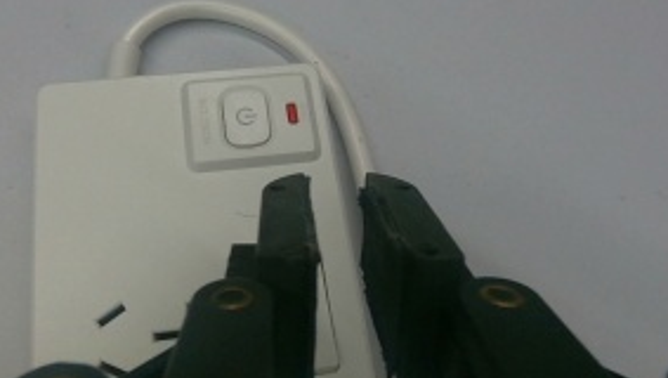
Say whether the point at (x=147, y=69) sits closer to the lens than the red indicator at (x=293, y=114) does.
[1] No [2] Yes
[1] No
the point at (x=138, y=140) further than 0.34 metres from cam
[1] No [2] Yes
[1] No
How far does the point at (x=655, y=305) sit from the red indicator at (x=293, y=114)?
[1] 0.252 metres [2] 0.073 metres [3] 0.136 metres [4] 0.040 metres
[3] 0.136 metres
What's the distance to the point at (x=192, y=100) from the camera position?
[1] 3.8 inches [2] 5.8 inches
[2] 5.8 inches
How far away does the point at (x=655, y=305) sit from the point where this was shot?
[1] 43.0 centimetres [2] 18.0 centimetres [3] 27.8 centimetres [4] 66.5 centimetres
[2] 18.0 centimetres
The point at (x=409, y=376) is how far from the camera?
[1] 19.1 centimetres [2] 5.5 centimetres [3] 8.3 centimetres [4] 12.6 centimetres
[3] 8.3 centimetres
